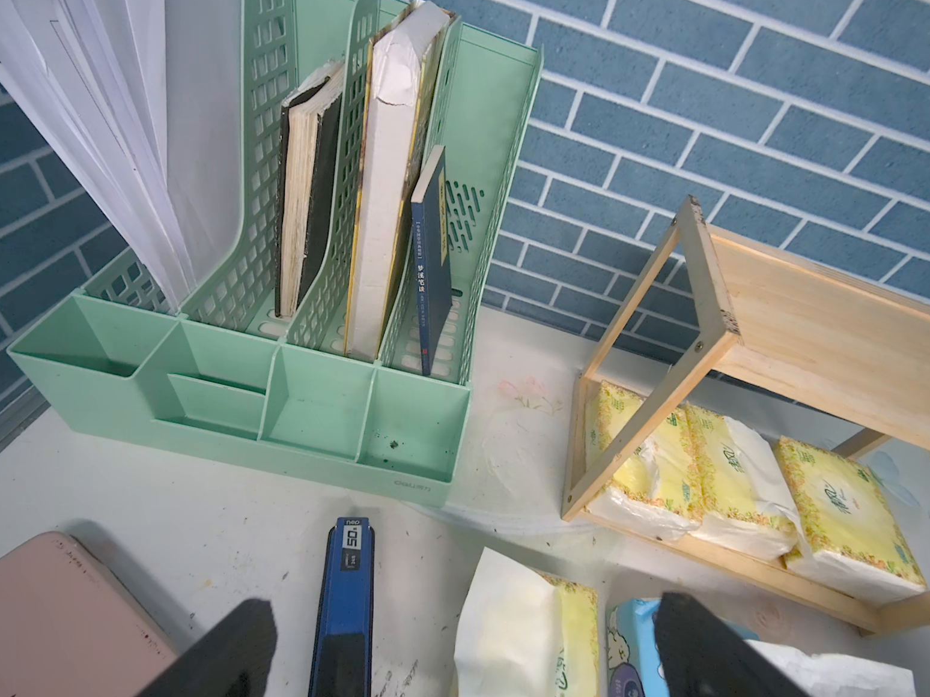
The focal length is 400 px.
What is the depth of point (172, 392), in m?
0.335
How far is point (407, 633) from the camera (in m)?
0.302
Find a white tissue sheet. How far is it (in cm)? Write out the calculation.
Position in the image: (507, 645)
Edge pixels: (458, 625), (561, 641)
Apparent size = √((561 − 458)² + (641 − 625)²) = 104 px
Real size ≈ 7.3 cm
Depth = focal length × real size ÷ apparent size = 400 × 7.3 ÷ 104 = 28.1 cm
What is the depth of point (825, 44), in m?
0.352
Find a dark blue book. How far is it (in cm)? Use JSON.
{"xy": [427, 200], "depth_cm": 34.7}
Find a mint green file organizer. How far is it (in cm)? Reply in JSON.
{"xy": [191, 365], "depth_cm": 35.3}
